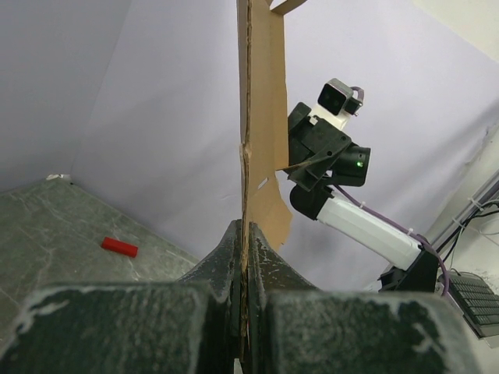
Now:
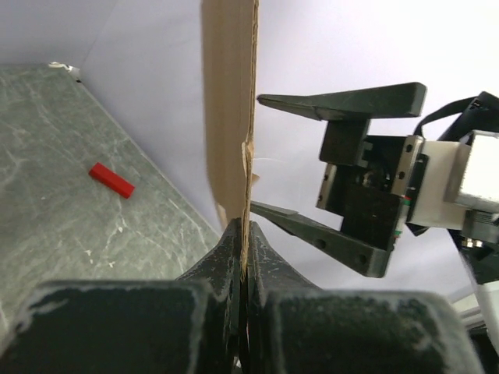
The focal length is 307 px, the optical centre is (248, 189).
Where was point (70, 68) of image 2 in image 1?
[62, 176]
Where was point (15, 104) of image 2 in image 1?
[35, 212]
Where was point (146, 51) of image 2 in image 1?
[118, 146]
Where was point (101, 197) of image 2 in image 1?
[115, 261]
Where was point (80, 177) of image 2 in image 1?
[96, 250]
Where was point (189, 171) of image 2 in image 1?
[176, 225]
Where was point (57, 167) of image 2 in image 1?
[77, 248]
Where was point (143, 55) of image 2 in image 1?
[117, 150]
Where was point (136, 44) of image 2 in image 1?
[109, 143]
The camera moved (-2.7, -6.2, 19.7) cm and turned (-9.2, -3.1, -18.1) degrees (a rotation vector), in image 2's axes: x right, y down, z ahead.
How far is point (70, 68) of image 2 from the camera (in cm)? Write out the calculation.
Match in image 1: (62, 176)
Lens distortion: small
Corrected for the turn = (62, 176) rotated by (9.2, 3.1, 18.1) degrees = (99, 72)
Parallax in x = 99 − 70 = 29 px
Pixels from centre = 99 − 248 = -149 px
Depth = (focal length × move right − pixels from centre × move ahead) ÷ parallax = (307 × (-2.7) − (-149) × 19.7) ÷ 29 = (-828.9 − (-2935.3)) ÷ 29 = 2106.4 ÷ 29 = 72.6 cm
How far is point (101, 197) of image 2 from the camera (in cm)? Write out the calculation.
Match in image 1: (115, 261)
Lens distortion: small
Corrected for the turn = (115, 261) rotated by (9.2, 3.1, 18.1) degrees = (128, 170)
Parallax in x = 128 − 101 = 27 px
Pixels from centre = 128 − 248 = -120 px
Depth = (focal length × move right − pixels from centre × move ahead) ÷ parallax = (307 × (-2.7) − (-120) × 19.7) ÷ 27 = (-828.9 − (-2364)) ÷ 27 = 1535.1 ÷ 27 = 56.9 cm
